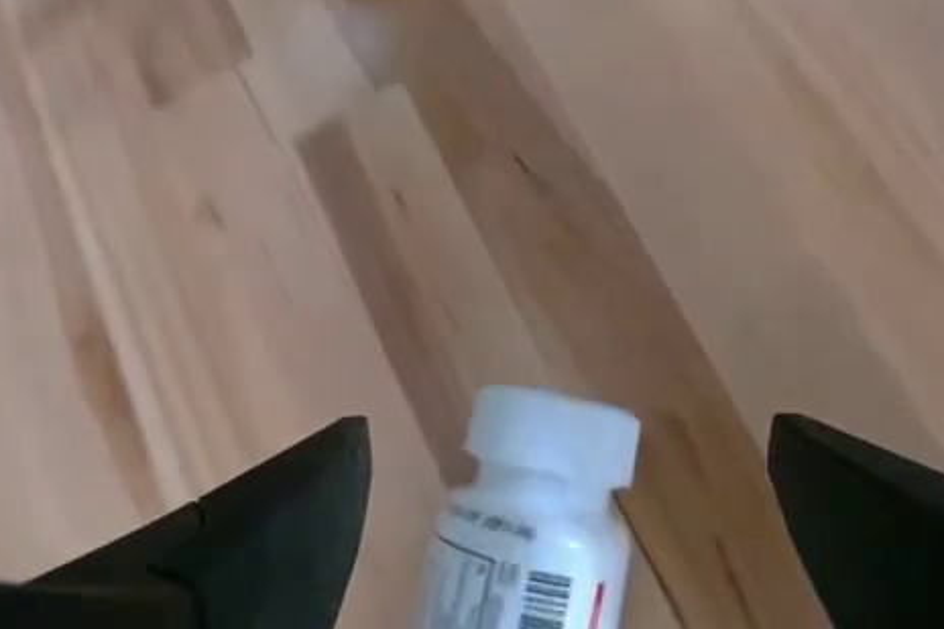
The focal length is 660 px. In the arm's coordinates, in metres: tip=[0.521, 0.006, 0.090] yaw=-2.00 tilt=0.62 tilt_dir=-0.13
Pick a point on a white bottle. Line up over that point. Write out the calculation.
White bottle: pixel (536, 542)
Going straight down, the gripper lands at: (602, 451)
Offset right in the image ≈ -0.014 m
Offset up in the image ≈ -0.020 m
Image right, in the arm's axes = (cos(yaw), sin(yaw)) = (cos(-2.00), sin(-2.00)) = (-0.416, -0.909)
Image up, in the arm's axes = (-sin(yaw), cos(yaw)) = (0.909, -0.416)
Move = offset right × image right + offset up × image up = -0.014 × (-0.416, -0.909) + (-0.020) × (0.909, -0.416) = (-0.012, 0.021) m
Target = tip + move = (0.521, 0.006) + (-0.012, 0.021) = (0.509, 0.027) m
Distance to move = √((-0.012)² + 0.021²) = 0.024 m
Lined up before the move (within 0.02 m)? 0.024 ≥ 0.02, so no
